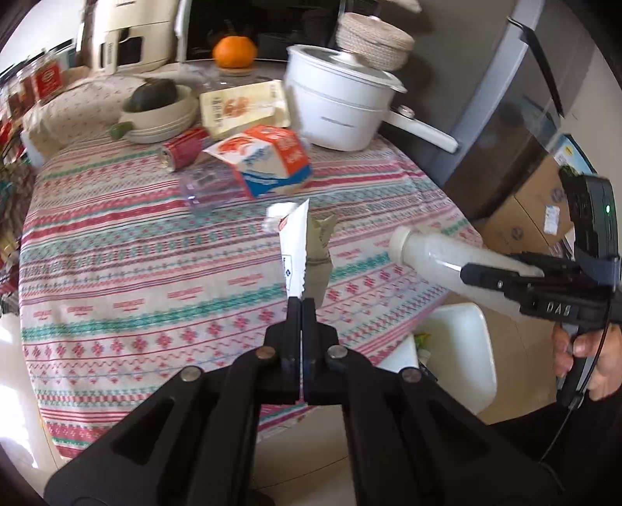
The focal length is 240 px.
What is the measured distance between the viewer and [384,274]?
314 mm

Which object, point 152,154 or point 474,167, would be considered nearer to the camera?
point 152,154

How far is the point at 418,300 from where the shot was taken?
0.298 m

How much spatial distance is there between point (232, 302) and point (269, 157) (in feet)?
0.637

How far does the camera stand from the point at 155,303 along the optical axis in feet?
0.712

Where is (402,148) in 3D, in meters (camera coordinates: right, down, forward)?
(0.313, -0.299, 0.644)

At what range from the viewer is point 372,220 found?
36.7cm

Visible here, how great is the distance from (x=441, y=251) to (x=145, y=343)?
29.6cm

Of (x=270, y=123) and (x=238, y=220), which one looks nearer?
(x=238, y=220)

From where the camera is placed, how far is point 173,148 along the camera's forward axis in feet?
0.984

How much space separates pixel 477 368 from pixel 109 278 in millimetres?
645

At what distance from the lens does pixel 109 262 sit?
22.3cm

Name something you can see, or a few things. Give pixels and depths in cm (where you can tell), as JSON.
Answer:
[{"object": "orange", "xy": [234, 50], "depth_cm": 30.9}, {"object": "avocado", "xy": [159, 104], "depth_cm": 32.4}, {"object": "clear plastic cup", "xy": [205, 186]}, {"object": "flat food packet", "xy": [241, 108], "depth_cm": 36.6}, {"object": "cardboard box", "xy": [537, 210]}, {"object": "patterned tablecloth", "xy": [117, 273], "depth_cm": 21.9}]

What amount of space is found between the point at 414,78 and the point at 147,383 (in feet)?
2.827

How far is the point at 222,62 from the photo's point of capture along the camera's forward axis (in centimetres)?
32.6

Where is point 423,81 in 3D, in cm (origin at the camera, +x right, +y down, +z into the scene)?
(34.8, -46.4, 49.5)

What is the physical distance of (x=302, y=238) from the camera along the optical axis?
13.7cm

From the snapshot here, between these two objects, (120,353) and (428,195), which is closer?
(120,353)
